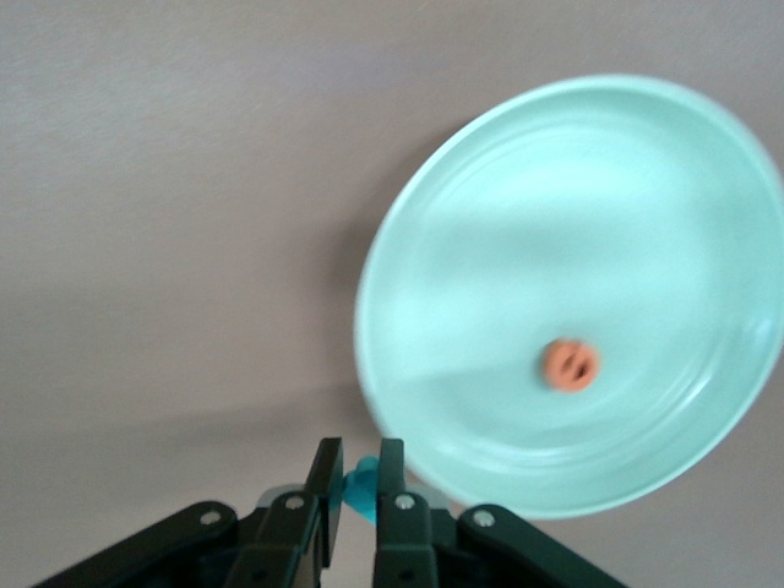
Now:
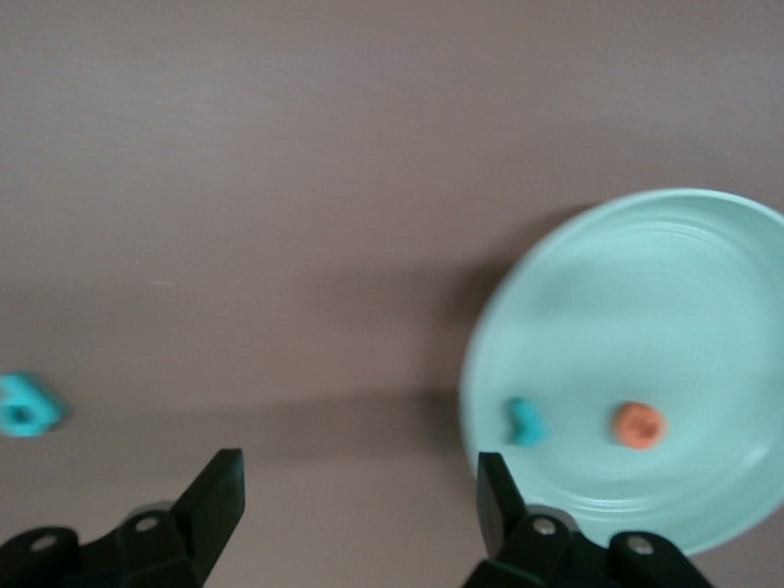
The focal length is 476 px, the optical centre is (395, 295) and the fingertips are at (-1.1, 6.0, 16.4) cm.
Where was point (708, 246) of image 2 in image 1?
[619, 148]
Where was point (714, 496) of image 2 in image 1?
[665, 430]
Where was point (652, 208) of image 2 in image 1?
[537, 113]
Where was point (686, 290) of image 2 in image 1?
[604, 204]
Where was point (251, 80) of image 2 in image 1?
out of view
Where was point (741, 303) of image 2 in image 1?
[668, 209]
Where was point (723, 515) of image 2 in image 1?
[675, 449]
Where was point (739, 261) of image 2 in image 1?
[656, 159]
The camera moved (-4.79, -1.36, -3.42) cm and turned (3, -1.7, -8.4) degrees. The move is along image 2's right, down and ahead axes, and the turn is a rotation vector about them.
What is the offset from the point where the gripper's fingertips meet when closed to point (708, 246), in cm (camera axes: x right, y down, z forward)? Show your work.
Match in image 1: (619, 148)
Lens distortion: small
Corrected for the turn = (619, 148) rotated by (-3, 1.7, 8.4) degrees = (651, 208)
Shift in x = 651 − 708 = -57 px
Pixels from centre = 651 − 395 = 256 px
Depth = (focal length × move right − pixels from centre × move ahead) / shift = (476 × (-4.79) − 256 × (-3.42)) / (-57) = (-2280.04 − (-875.52)) / (-57) = -1404.52 / (-57) = 24.6 cm
Right of the camera ≈ 16.4 cm
Down from the camera ≈ -2.6 cm
From the fingertips = (right, down, depth) − fingertips = (16.4, -2.6, 24.6) − (-1.1, 6.0, 16.4) = (17.5, -8.6, 8.2) cm
Between the fingers? no
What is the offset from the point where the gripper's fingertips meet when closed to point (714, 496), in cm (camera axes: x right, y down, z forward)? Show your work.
Match in image 1: (665, 430)
Lens distortion: small
Corrected for the turn = (665, 430) rotated by (-3, 1.7, 8.4) degrees = (664, 501)
Shift in x = 664 − 714 = -50 px
Pixels from centre = 664 − 395 = 269 px
Depth = (focal length × move right − pixels from centre × move ahead) / shift = (476 × (-4.79) − 269 × (-3.42)) / (-50) = (-2280.04 − (-919.98)) / (-50) = -1360.06 / (-50) = 27.2 cm
Right of the camera ≈ 18.5 cm
Down from the camera ≈ 11.6 cm
From the fingertips = (right, down, depth) − fingertips = (18.5, 11.6, 27.2) − (-1.1, 6.0, 16.4) = (19.6, 5.6, 10.8) cm
Between the fingers? no
